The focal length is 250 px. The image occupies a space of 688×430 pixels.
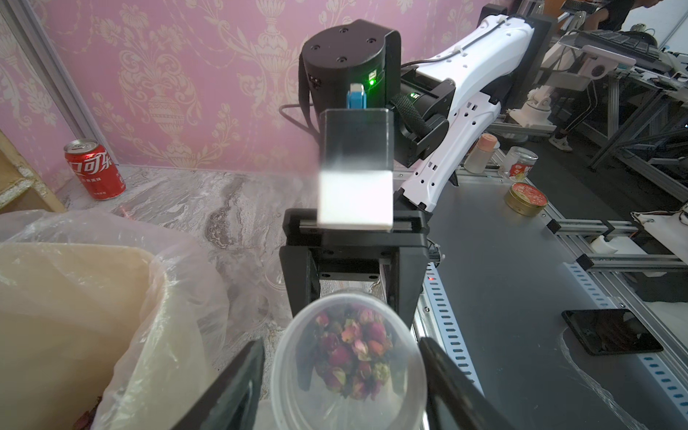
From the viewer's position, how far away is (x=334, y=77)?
0.16 m

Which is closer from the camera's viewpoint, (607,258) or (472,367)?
(472,367)

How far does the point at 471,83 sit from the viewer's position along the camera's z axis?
294 mm

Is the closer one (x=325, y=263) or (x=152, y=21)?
(x=325, y=263)

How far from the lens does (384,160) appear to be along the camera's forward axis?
0.313ft

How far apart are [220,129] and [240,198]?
203 mm

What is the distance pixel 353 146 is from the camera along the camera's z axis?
0.317 ft

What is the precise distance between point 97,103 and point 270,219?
1.701ft

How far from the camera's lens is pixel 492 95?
38.1 centimetres

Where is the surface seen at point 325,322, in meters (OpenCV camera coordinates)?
(-0.008, 0.041, 0.100)

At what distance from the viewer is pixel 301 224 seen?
0.17 meters

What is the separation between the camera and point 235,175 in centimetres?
67.3

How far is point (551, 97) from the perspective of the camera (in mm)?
1061

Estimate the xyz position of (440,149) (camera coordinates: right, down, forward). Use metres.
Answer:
(0.164, -0.104, 0.419)

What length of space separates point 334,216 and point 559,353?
0.58m

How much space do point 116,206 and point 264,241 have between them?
346 millimetres

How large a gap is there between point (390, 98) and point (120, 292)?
0.27 m

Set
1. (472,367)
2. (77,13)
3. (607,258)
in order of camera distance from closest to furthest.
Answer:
(472,367) < (77,13) < (607,258)

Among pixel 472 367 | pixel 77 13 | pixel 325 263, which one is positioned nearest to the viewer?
pixel 325 263

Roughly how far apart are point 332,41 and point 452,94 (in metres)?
0.14

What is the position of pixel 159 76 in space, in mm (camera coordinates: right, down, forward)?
(-438, -308, 574)

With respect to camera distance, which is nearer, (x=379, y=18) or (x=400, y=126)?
(x=400, y=126)

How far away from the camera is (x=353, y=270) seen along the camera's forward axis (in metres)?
0.19
